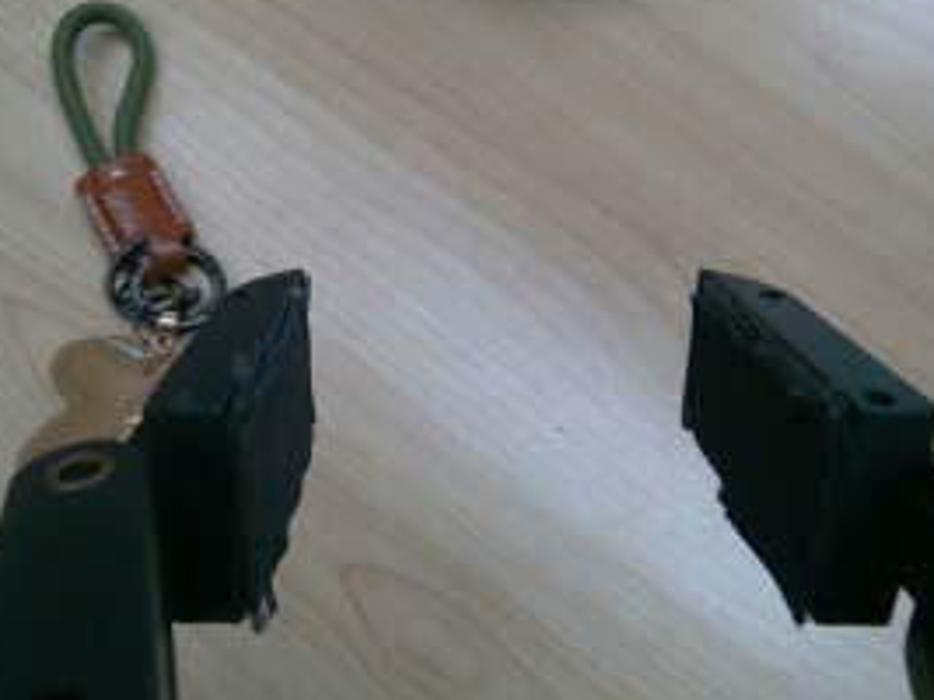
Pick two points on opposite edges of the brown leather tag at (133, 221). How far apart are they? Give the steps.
Actual span ≈ 2.3 cm
Opposite edges: (102, 239), (172, 200)
Apparent span = √((172 − 102)² + (239 − 200)²) = 80 px
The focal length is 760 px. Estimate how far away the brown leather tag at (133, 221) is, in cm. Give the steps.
Distance from the camera = focal length × actual span ÷ apparent span = 760 × 2.3 ÷ 80 = 21.8 cm
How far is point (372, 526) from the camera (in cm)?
20.6
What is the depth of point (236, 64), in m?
0.259
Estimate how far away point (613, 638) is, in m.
0.198
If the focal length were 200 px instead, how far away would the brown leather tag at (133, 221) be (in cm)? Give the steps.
Distance from the camera = focal length × actual span ÷ apparent span = 200 × 2.3 ÷ 80 = 5.7 cm
